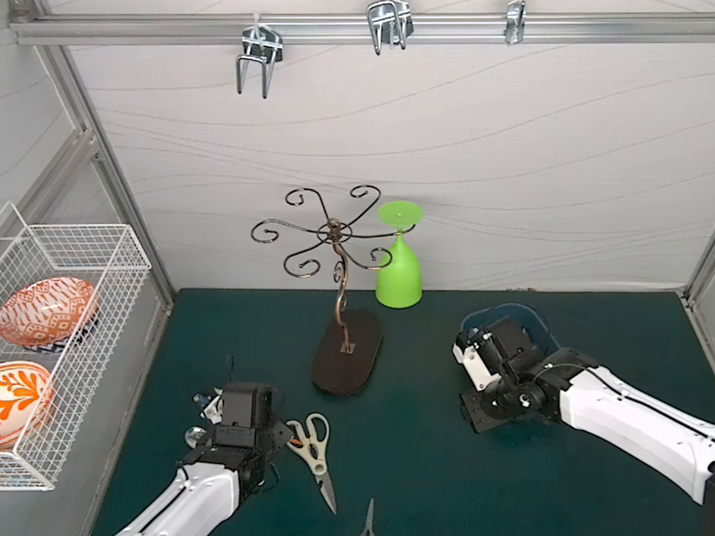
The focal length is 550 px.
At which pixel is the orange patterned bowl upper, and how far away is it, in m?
(40, 313), 0.736 m
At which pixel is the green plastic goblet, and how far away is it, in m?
(400, 272), 0.945 m
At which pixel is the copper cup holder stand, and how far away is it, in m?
(346, 359), 1.108 m
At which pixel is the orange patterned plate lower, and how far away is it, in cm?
(14, 399), 65.3 cm
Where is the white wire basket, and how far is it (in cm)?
(10, 354), 71.9 cm
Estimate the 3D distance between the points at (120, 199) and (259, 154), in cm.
27.6
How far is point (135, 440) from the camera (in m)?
1.006
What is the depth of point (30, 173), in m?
0.835
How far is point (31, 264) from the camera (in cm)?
77.4
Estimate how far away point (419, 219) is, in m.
0.894
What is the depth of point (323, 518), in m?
0.916
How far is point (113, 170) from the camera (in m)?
0.999
